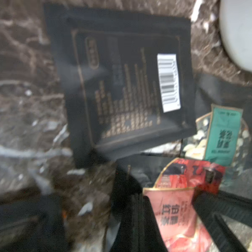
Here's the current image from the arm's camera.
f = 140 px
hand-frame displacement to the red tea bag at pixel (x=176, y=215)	Right 0.025 m, down 0.012 m, back 0.001 m
